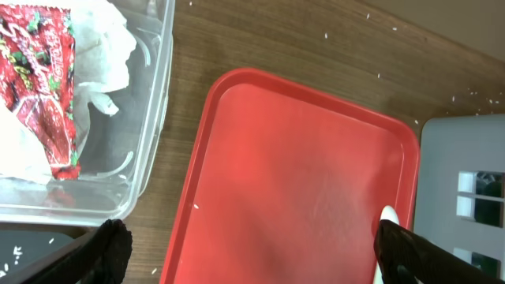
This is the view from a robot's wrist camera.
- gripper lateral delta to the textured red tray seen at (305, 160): 6.5 centimetres to the right
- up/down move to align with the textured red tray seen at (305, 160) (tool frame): 8.6 centimetres down
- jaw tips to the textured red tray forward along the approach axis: 20.2 centimetres
